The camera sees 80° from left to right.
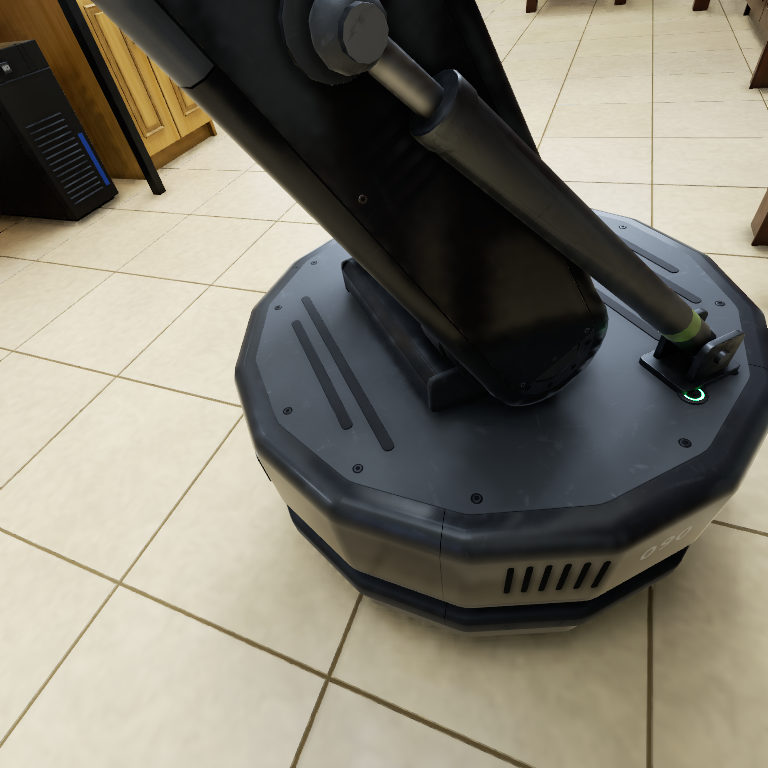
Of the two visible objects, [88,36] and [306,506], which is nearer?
[306,506]

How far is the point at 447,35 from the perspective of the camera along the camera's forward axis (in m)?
0.166

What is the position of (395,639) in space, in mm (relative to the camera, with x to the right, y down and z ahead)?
(12, 277, 494)

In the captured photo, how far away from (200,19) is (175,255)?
1.154 metres

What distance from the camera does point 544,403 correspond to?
1.229 ft

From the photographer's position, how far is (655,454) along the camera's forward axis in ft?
1.083

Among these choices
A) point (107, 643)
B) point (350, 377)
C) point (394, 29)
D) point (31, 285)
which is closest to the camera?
point (394, 29)

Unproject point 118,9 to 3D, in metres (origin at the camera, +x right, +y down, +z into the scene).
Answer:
(-0.076, -0.107, 0.130)

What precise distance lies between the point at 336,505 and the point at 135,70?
1.715 meters

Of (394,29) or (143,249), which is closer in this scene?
(394,29)

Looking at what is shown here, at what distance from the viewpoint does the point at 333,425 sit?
15.22 inches

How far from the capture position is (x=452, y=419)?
1.231ft

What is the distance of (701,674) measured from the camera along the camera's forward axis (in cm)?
43.9

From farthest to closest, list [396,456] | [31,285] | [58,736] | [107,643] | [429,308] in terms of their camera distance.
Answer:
[31,285] → [107,643] → [58,736] → [396,456] → [429,308]

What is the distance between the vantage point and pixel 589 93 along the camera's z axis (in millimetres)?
1608

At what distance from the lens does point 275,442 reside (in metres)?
0.385

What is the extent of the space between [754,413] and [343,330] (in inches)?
14.00

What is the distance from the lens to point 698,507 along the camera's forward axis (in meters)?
0.314

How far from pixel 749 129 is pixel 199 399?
157.4 centimetres

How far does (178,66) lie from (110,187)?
1.620m

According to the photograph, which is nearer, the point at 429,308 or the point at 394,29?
the point at 394,29

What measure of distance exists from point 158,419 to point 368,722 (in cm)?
55.7

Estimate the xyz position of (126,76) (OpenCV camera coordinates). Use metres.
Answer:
(-0.797, -0.952, 1.411)
